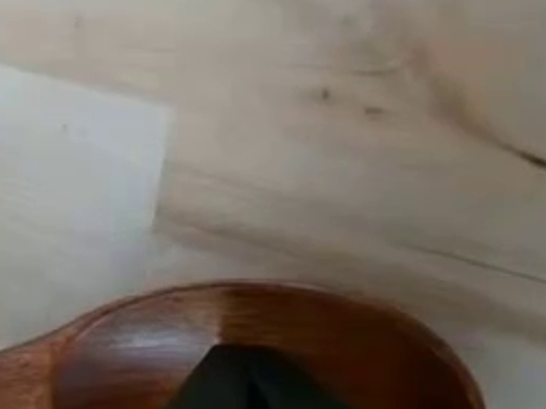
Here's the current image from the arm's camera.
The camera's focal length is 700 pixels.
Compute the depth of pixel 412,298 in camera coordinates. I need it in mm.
94 millimetres

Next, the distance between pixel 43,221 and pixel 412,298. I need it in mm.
56 millimetres

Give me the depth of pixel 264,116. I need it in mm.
94 millimetres

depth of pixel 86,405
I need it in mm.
107 millimetres

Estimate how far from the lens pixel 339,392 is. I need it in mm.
98 millimetres

